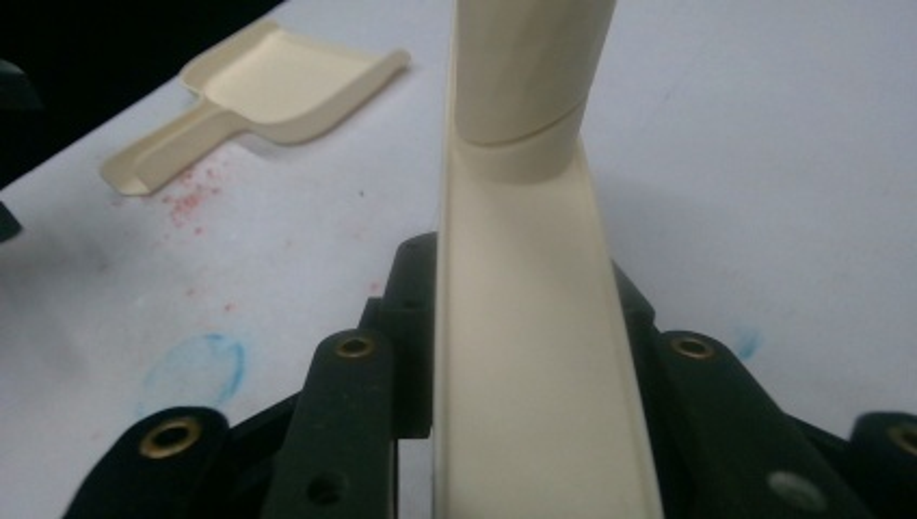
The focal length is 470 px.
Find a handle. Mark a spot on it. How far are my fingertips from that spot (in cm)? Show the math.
Where the fingertips would meet: at (494, 286), depth ≈ 11.2 cm
Handle: at (150, 161), depth ≈ 28.9 cm
Forward = object depth - fingertip depth = 28.9 - 11.2 = 17.7 cm
Right of the fingertips ≈ -19.9 cm
Down from the fingertips ≈ -6.7 cm
Straight-line distance = √(forward² + right² + down²) = √(17.7² + (-19.9)² + (-6.7)²) = 27.5 cm
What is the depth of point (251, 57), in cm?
39.1
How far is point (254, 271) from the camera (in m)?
0.228
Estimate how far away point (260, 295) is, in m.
0.216
